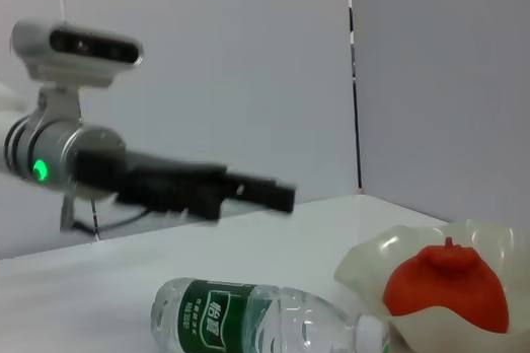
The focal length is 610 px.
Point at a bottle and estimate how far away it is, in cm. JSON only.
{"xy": [267, 325], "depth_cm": 44.4}
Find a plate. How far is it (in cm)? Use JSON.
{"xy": [388, 260], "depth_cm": 55.0}
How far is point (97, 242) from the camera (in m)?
0.836
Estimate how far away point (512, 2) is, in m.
0.614
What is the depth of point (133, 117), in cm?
84.8
